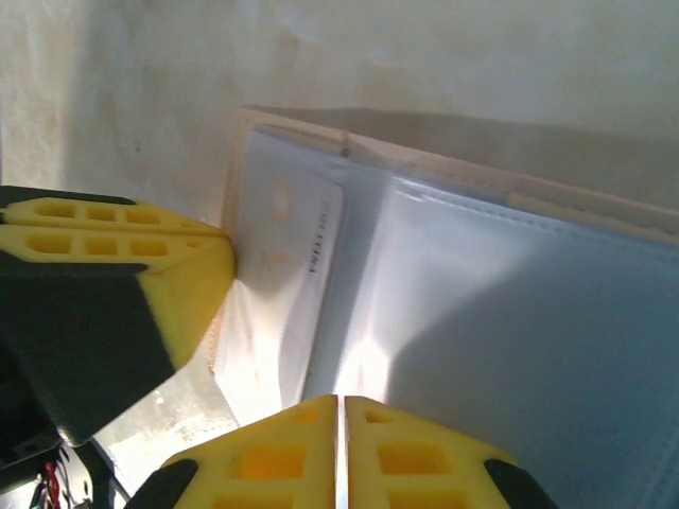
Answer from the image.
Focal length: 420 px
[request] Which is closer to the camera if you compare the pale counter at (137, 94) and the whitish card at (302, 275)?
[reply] The whitish card is closest.
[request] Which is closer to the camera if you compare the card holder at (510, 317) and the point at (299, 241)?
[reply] The card holder at (510, 317) is closest.
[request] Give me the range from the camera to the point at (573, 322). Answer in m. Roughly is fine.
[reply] 0.08 meters or so.
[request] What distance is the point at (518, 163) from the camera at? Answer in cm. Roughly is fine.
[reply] 9 centimeters from the camera.
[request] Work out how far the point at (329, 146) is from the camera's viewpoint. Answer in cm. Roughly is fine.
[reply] Close to 12 centimeters.
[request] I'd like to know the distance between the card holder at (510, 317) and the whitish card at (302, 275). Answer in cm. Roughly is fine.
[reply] Roughly 6 centimeters in a straight line.
